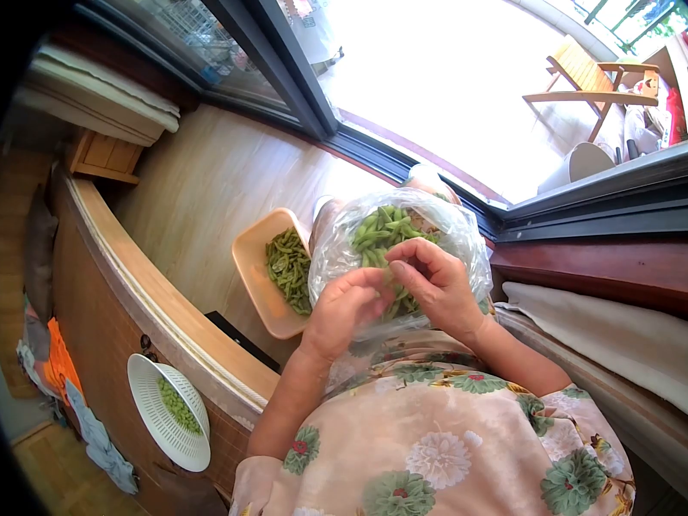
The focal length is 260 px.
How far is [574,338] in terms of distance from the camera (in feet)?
1.021

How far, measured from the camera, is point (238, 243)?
0.731 m

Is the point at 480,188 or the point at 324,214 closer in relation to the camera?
the point at 324,214

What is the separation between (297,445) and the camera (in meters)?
0.210

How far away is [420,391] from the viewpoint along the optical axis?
0.231 meters

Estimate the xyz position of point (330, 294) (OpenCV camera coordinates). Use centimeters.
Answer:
(-1.5, 4.1, 29.5)

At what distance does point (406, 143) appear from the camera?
83.3 cm

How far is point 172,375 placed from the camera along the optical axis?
38.8 cm

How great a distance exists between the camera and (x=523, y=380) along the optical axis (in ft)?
0.805

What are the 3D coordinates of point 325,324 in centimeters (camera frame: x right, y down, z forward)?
(-2.1, 7.1, 28.1)

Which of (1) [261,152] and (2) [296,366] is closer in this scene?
(2) [296,366]

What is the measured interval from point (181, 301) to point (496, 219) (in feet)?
3.375

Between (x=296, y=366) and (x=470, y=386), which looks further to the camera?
(x=296, y=366)

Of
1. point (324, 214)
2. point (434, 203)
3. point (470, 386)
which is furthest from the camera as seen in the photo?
point (324, 214)

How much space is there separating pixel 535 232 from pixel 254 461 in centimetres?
73.6

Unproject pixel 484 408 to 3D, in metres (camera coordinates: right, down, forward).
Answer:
(0.125, 0.137, 0.186)

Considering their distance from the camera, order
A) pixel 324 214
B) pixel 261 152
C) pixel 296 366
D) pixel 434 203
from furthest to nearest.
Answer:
pixel 261 152, pixel 324 214, pixel 434 203, pixel 296 366

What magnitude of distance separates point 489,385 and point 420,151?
0.801 m

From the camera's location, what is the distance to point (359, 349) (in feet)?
1.235

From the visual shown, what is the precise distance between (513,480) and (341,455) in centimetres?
15.4

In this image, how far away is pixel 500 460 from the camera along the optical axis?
0.460ft

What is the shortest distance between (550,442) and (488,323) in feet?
0.504

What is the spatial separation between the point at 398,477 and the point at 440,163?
86.7 cm
